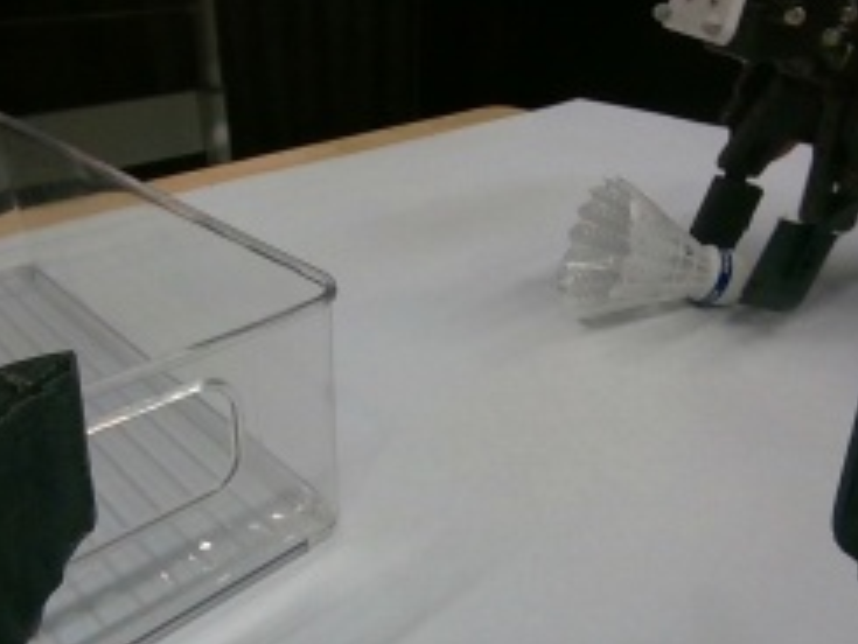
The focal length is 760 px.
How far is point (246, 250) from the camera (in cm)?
20.8
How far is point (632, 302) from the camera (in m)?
0.338
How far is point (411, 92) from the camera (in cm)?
222.5
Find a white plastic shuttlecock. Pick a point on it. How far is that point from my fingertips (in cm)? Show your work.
Where the fingertips would meet: at (457, 408), depth ≈ 11.4 cm
White plastic shuttlecock: at (635, 264), depth ≈ 32.3 cm
Ahead = object depth − fingertip depth = 32.3 − 11.4 = 20.9 cm
Right of the fingertips ≈ 9.4 cm
Down from the fingertips ≈ -4.7 cm
Straight-line distance = √(ahead² + right² + down²) = √(20.9² + 9.4² + (-4.7)²) = 23.4 cm
